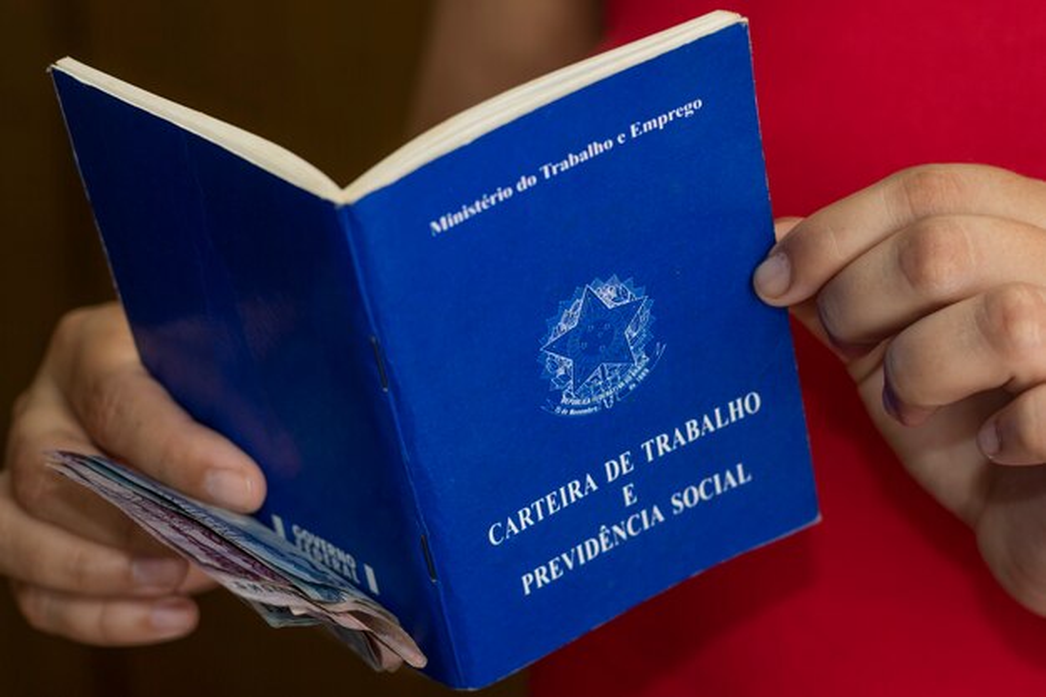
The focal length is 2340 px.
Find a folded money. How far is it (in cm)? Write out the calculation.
Pixel: (249, 562)
Opposite edges: (55, 452), (423, 662)
Apparent size = sqrt((423 - 55)**2 + (662 - 452)**2) = 424 px
Physical size ~ 9.2 cm
Distance from the camera = focal length * physical size / apparent size = 2340 * 9.2 / 424 = 50.8 cm
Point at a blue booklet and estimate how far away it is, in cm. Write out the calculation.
Pixel: (482, 340)
Opposite edges: (101, 226), (802, 427)
Apparent size = sqrt((802 - 101)**2 + (427 - 226)**2) = 729 px
Physical size ~ 15.6 cm
Distance from the camera = focal length * physical size / apparent size = 2340 * 15.6 / 729 = 50.1 cm
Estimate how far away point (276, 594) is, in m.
0.49
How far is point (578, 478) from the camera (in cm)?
51.1
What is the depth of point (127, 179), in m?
0.53
